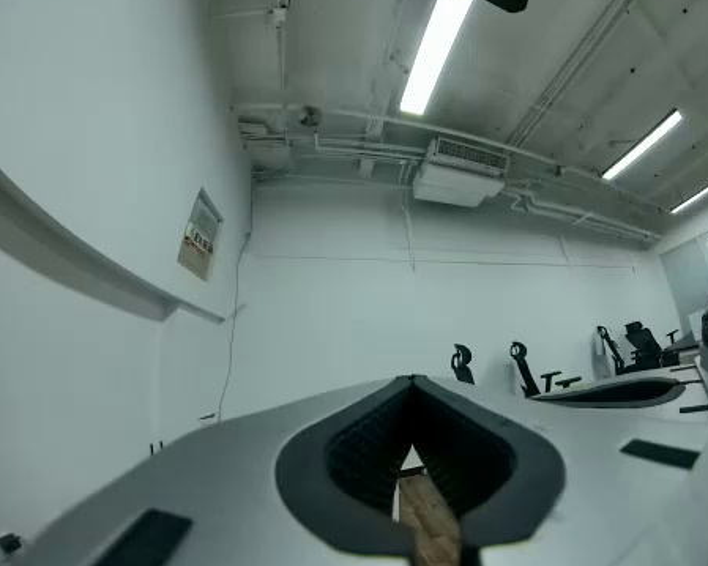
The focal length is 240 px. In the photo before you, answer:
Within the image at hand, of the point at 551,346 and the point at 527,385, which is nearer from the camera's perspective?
the point at 527,385

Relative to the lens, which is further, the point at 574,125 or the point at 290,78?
the point at 574,125

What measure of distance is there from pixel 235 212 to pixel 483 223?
2675mm

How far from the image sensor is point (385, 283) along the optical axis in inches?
88.68

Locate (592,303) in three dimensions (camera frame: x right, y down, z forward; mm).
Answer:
(3368, 374, 2390)

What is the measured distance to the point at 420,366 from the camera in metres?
2.041

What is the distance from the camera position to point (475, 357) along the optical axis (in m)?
2.094

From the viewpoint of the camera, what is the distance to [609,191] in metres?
2.406

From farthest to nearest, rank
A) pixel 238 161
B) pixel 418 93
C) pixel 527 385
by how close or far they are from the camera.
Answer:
pixel 238 161
pixel 527 385
pixel 418 93

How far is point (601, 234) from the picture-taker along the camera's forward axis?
2816mm

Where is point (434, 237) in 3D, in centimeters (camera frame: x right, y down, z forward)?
(86.3, -49.7, 244.2)

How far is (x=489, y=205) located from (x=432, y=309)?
5.448 ft

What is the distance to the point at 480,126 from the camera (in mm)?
1911

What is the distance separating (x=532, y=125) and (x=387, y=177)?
1659 millimetres

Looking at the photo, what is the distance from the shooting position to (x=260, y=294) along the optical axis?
2.122 m

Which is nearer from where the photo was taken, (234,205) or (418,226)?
(234,205)

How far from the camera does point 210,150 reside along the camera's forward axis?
1408 mm

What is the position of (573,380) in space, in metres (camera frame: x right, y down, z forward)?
(1.764, 0.875, 1.404)

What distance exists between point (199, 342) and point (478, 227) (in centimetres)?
295.2

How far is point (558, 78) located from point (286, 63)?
2.329 meters

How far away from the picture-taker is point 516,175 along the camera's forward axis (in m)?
2.172

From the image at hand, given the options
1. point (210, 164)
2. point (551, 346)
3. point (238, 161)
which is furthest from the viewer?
point (551, 346)

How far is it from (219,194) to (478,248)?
2578 millimetres
